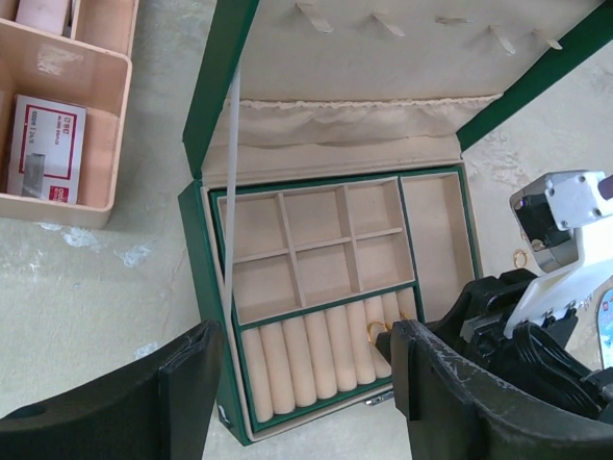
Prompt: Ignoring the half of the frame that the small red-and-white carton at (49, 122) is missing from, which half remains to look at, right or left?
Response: left

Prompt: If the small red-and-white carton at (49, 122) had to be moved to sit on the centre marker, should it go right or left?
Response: right

